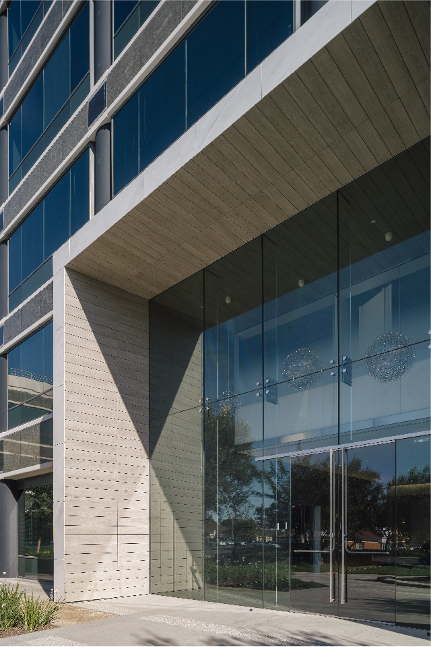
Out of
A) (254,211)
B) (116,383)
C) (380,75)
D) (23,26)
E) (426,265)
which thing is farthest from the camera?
(23,26)

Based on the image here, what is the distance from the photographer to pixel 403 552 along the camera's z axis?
8.88 metres

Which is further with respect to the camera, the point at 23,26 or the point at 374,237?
the point at 23,26

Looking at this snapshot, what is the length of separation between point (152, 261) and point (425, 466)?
7791 millimetres

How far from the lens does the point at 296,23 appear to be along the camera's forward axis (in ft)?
29.1

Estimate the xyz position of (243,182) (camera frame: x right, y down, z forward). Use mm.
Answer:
(504, -2531, 10727)

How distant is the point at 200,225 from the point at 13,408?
10.1m

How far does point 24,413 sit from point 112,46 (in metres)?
10.4

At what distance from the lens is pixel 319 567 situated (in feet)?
32.9

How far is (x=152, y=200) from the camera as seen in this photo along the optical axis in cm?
1156

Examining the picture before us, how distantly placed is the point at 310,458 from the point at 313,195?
487cm

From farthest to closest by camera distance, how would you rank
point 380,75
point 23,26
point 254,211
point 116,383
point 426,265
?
point 23,26 > point 116,383 > point 254,211 > point 426,265 > point 380,75

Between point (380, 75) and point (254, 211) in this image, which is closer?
point (380, 75)

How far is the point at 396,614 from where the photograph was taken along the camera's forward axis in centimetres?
898

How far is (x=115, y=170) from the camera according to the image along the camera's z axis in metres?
13.8

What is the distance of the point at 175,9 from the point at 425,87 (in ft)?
19.1

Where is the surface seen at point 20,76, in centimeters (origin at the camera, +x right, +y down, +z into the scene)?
(-668, -845, 2038)

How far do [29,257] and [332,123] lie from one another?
1172 centimetres

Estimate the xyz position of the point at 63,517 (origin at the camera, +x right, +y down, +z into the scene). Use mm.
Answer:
(-3322, 4250, 13016)

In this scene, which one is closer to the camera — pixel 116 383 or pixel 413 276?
pixel 413 276

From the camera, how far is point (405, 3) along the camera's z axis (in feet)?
23.6

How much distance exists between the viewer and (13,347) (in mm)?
19031

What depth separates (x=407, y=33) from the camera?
24.8 ft
